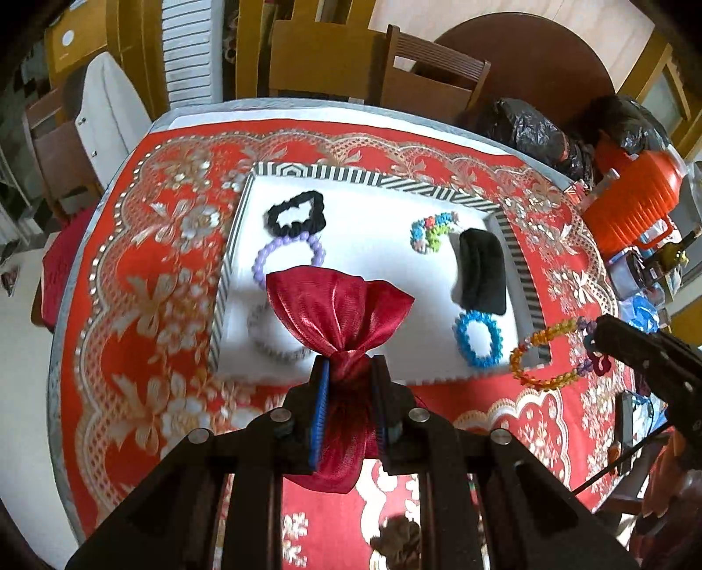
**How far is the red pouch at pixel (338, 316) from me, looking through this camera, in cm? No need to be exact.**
Roughly 12 cm.

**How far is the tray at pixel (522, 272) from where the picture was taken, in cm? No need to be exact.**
Roughly 29 cm.

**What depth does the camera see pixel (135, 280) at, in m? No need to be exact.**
It's roughly 0.21 m from the lens.

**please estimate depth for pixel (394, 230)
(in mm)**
Depth: 300 mm.

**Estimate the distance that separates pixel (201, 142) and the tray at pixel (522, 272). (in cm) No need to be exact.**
It's about 49 cm.

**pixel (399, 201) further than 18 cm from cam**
Yes

